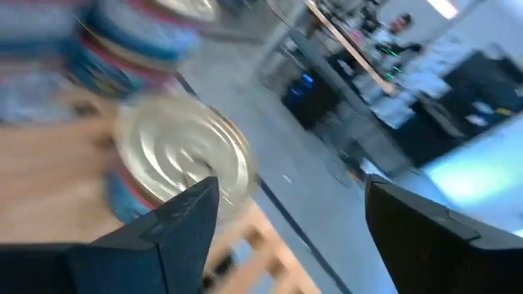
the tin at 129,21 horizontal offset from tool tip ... 8cm to the left
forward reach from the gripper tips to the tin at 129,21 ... 7cm
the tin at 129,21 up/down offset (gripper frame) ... 7cm up
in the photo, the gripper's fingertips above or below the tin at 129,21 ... below
